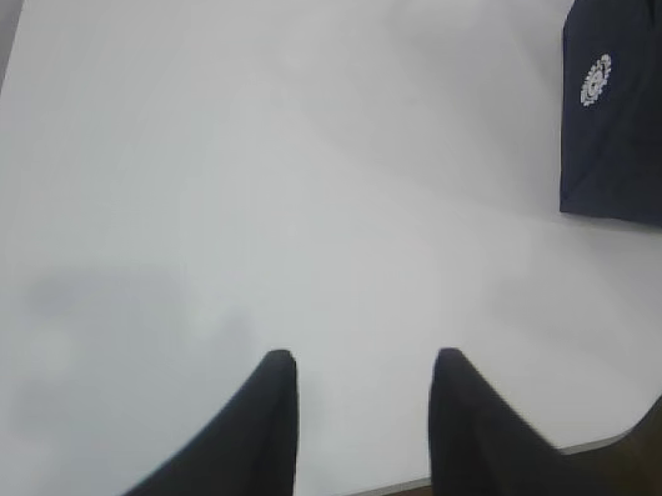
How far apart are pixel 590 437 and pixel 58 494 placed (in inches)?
11.31

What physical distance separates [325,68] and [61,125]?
0.231m

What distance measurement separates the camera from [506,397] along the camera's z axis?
0.347 meters

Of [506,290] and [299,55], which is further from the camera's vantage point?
[299,55]

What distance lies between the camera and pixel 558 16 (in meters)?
0.554

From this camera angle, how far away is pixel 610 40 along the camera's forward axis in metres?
0.372

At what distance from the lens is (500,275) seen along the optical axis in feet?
1.298

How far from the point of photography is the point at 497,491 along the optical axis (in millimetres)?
72

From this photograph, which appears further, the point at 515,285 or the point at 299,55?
the point at 299,55

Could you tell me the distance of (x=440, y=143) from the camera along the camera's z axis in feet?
1.555

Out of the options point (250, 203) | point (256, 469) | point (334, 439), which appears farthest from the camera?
point (250, 203)

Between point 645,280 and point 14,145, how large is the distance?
1.610 ft

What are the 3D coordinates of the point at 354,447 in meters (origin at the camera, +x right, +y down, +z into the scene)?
(0.013, 0.109, 0.339)

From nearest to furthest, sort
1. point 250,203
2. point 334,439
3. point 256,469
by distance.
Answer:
1. point 256,469
2. point 334,439
3. point 250,203

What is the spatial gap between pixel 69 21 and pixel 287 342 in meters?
0.446

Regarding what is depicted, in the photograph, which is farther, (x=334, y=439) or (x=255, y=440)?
(x=334, y=439)

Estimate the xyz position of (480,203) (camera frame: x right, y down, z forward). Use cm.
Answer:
(10.6, -3.2, 43.3)

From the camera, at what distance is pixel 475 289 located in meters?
0.391

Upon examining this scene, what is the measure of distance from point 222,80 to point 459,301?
0.301 m

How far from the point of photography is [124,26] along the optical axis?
61.3 cm

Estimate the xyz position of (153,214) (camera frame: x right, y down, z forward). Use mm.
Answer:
(-131, -25, 459)

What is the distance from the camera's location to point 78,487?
343mm

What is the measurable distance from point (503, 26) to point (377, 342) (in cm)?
34.3
